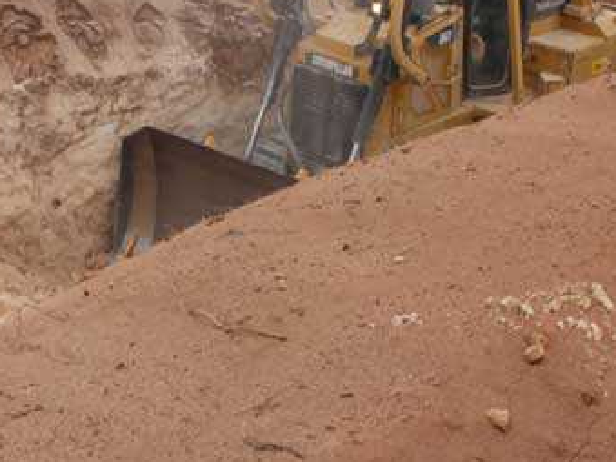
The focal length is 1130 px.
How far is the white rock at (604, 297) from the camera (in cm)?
455.1
